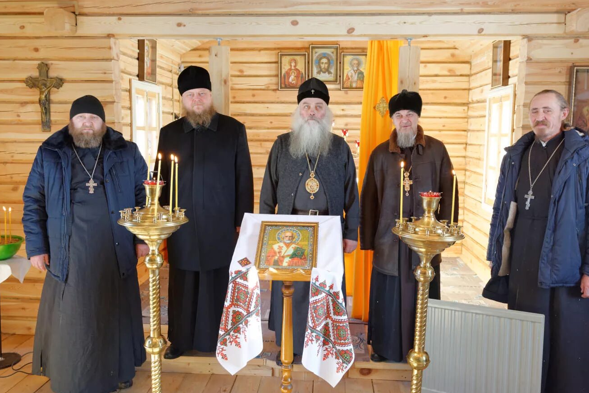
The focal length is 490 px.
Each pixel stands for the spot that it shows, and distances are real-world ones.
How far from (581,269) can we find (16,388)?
385cm

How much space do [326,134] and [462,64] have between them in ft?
14.8

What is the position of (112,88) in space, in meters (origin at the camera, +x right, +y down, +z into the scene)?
(-1.50, -0.89, 4.05)

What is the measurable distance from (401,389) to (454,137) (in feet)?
15.3

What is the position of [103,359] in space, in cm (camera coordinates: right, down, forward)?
(-127, 108, 327)

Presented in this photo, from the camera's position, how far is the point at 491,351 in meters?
3.03

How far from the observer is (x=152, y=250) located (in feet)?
7.87

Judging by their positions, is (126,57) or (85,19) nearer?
(85,19)

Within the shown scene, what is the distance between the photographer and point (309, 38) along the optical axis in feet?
13.0

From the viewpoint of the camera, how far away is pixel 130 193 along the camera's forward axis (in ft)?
10.9

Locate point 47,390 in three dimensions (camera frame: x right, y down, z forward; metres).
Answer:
(-1.74, 1.36, 3.46)

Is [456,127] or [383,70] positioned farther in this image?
[456,127]

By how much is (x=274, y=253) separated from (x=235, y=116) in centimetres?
545

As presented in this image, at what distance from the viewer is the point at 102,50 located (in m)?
4.02

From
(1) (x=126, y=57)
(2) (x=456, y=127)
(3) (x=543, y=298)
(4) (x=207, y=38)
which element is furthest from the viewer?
(2) (x=456, y=127)

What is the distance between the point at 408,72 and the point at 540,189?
147 centimetres

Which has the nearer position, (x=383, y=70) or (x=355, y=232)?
(x=355, y=232)

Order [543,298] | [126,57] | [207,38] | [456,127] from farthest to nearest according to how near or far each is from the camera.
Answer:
[456,127] > [126,57] > [207,38] > [543,298]

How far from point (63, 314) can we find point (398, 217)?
7.69ft

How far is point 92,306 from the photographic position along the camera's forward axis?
3.22 m

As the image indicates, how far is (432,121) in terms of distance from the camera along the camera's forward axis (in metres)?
7.25

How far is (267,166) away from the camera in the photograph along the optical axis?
367 centimetres

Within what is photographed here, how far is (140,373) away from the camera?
12.3ft
